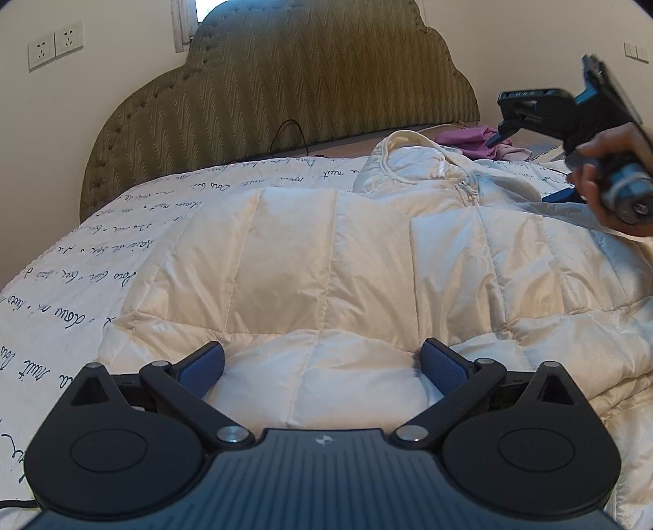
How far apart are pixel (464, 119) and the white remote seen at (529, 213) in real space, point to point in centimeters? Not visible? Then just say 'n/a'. n/a
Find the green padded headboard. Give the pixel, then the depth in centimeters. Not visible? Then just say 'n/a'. (286, 90), 85.6 cm
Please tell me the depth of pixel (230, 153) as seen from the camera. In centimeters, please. approx. 82.8 cm
